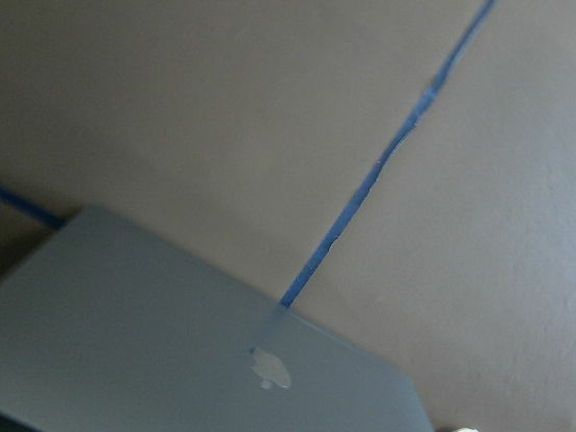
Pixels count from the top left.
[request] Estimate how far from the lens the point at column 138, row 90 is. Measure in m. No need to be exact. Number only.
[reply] 0.34
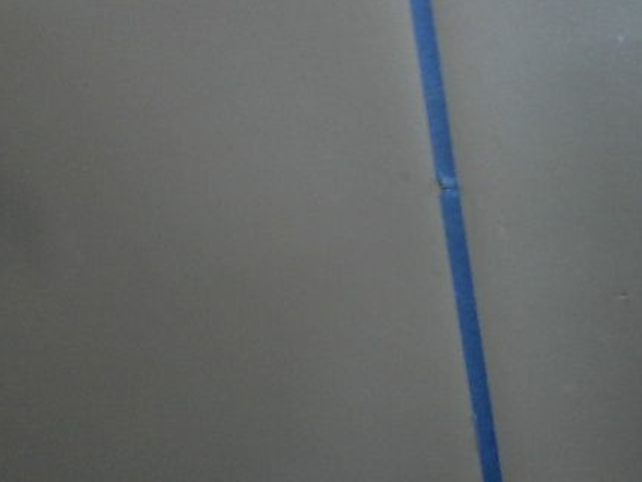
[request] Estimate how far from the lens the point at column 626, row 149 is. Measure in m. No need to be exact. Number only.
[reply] 0.33
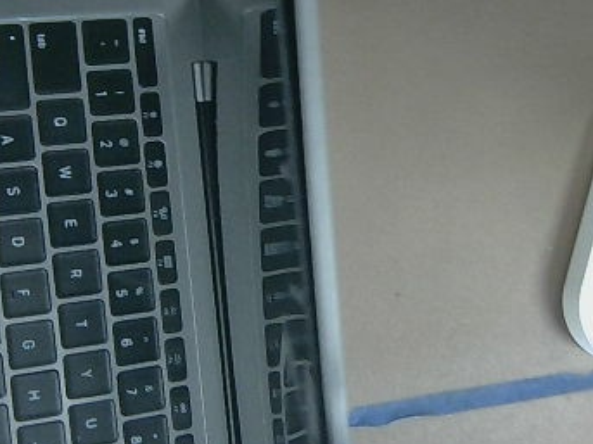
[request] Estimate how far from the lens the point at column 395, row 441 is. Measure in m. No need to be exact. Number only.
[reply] 0.35
